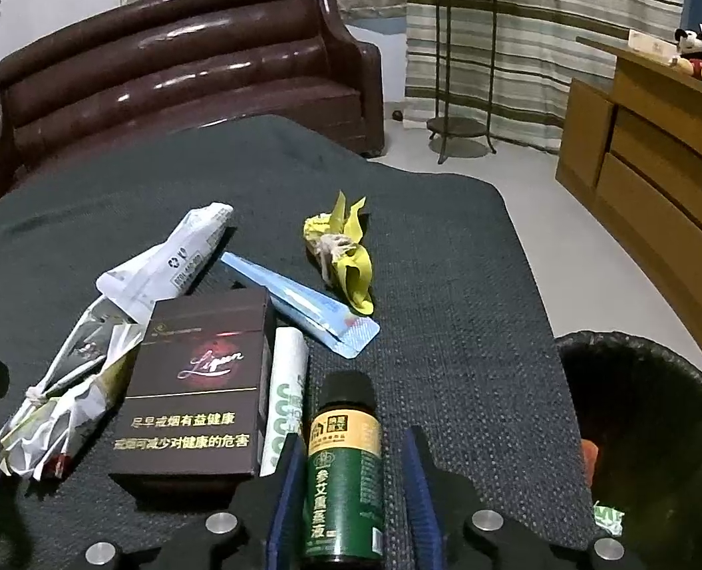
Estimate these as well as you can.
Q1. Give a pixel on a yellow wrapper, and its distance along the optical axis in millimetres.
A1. (346, 262), 180 millimeters

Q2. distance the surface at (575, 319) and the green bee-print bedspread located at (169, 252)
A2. Green bee-print bedspread not visible.

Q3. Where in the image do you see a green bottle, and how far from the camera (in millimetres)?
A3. (345, 483), 101 millimeters

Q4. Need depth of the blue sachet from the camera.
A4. 178 millimeters.

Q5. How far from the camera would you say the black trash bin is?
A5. 242 millimeters.

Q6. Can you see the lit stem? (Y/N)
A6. N.

